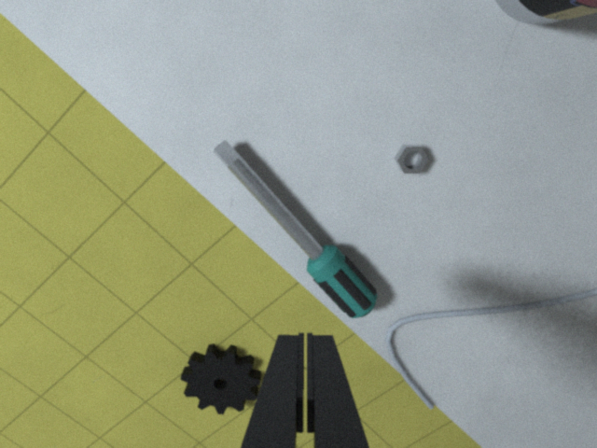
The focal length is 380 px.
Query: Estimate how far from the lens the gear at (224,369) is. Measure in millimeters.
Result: Depth: 224 mm.
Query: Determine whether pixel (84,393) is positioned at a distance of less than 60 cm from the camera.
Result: yes
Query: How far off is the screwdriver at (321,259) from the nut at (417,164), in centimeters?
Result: approx 6.5 cm
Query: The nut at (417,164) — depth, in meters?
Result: Roughly 0.183 m from the viewpoint.
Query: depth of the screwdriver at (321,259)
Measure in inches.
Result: Estimated at 7.3 in.
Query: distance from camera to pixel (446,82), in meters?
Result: Roughly 0.173 m.
